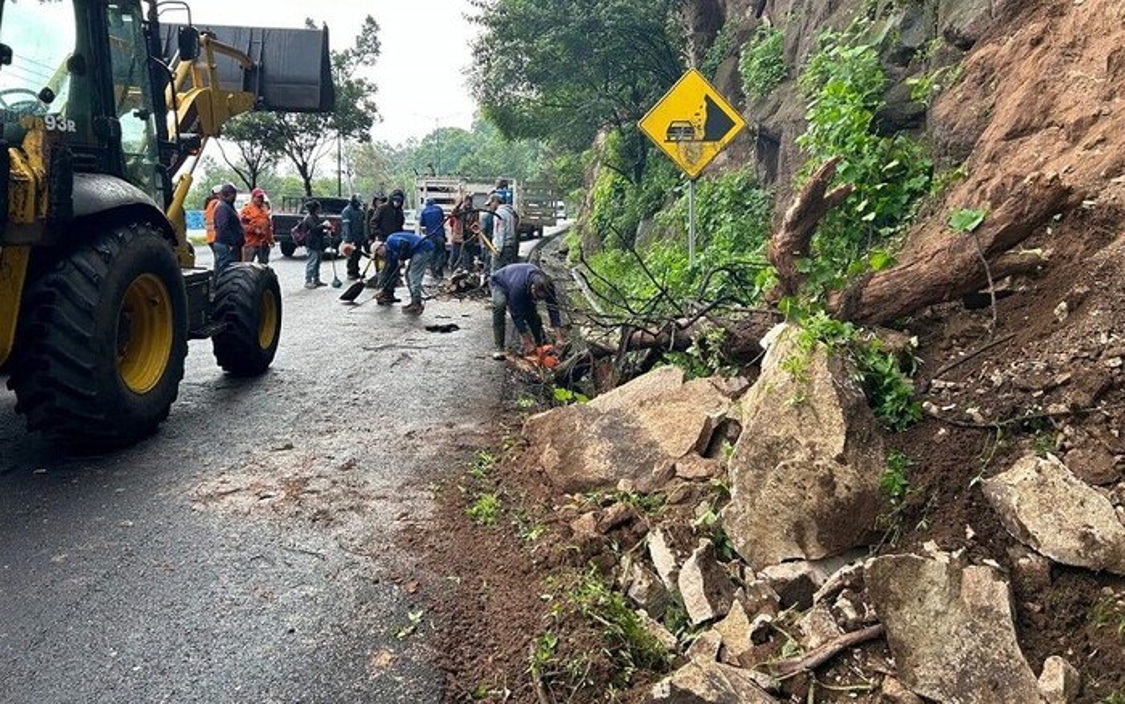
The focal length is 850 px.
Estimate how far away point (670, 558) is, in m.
3.54
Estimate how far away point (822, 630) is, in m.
2.74
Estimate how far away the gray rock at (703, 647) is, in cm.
287.9
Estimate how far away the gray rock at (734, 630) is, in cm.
288.5
